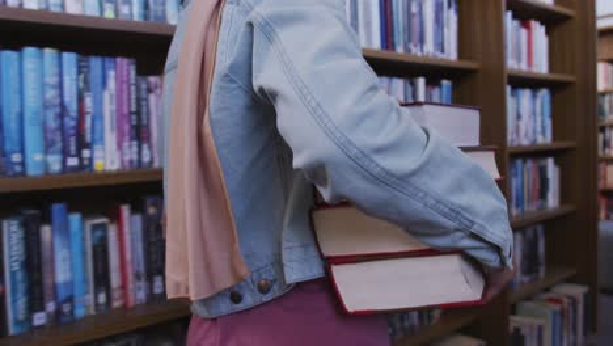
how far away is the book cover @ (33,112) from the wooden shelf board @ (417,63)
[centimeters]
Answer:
approximately 94.0 centimeters
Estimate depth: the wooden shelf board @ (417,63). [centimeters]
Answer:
approximately 178.4 centimeters
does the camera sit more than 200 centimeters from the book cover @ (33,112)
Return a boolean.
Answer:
false
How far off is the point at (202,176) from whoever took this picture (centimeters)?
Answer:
approximately 105.1 centimeters
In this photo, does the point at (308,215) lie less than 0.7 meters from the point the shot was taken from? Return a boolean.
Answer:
false
